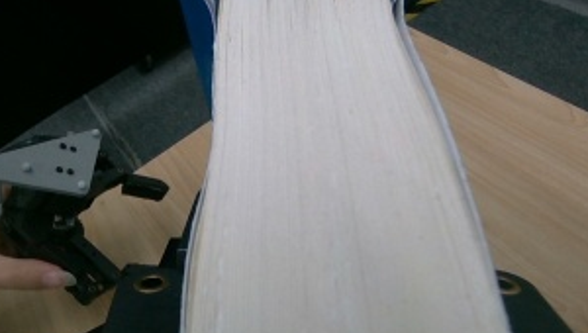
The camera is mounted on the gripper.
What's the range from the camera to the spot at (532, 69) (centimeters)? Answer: 128.6 centimeters
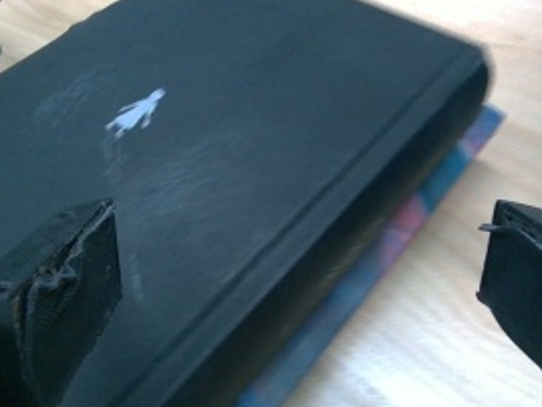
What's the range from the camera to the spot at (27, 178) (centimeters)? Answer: 15.6 centimeters
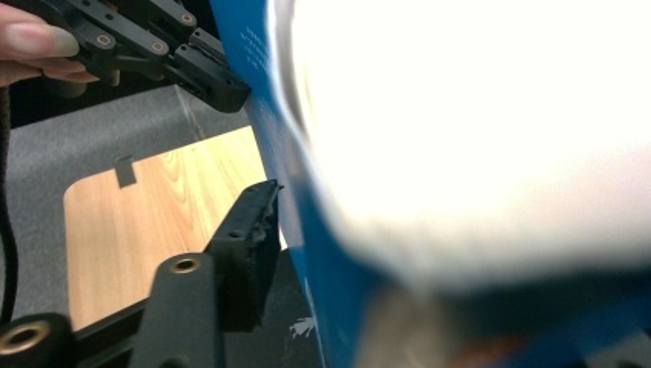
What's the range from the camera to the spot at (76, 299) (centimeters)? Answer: 32.3 centimeters
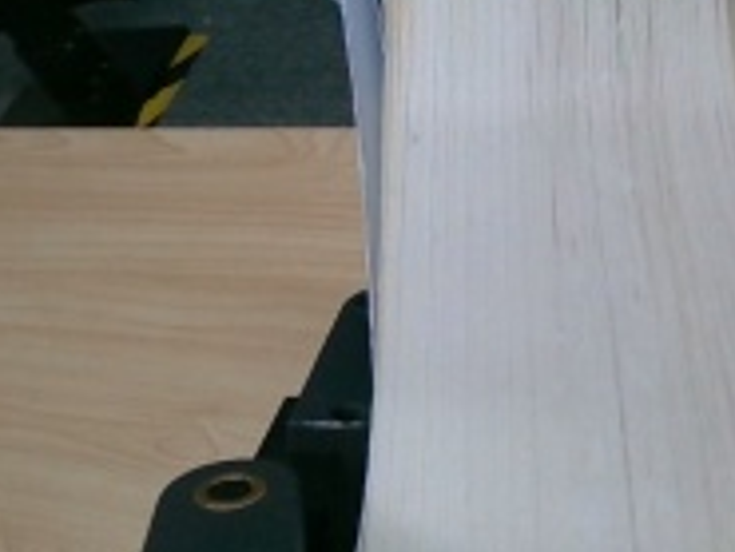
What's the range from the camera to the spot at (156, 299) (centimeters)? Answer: 44.2 centimeters
